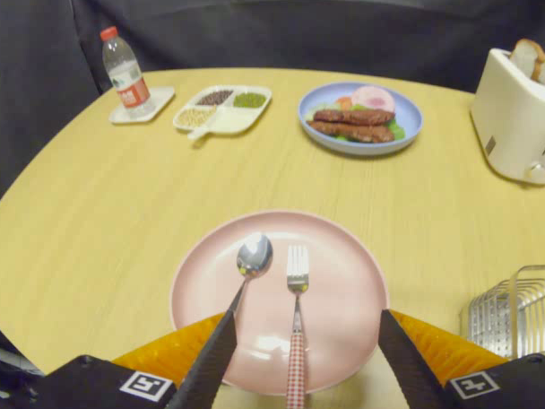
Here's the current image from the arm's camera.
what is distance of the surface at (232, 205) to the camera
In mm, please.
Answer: That's 357 millimeters.
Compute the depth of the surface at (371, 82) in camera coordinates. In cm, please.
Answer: Close to 53.6 centimeters.
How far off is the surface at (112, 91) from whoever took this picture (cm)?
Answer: It's roughly 68.0 centimeters from the lens.
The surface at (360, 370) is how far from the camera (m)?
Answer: Around 0.206 meters.
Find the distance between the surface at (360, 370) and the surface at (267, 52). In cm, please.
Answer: Just about 78.3 centimeters.
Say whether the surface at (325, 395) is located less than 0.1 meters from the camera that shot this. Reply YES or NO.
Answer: NO
